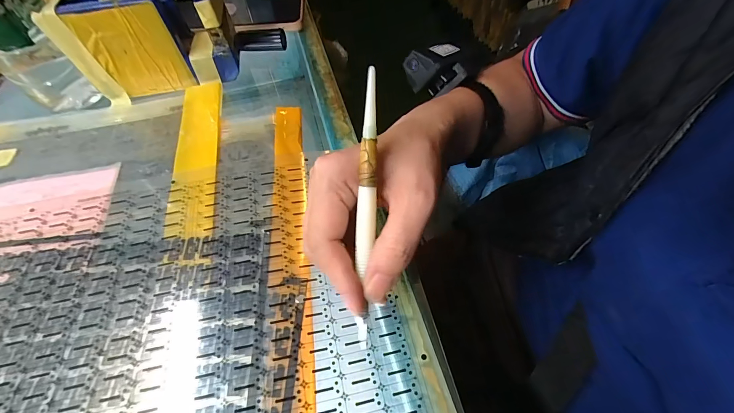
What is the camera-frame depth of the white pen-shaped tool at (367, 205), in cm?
18.2
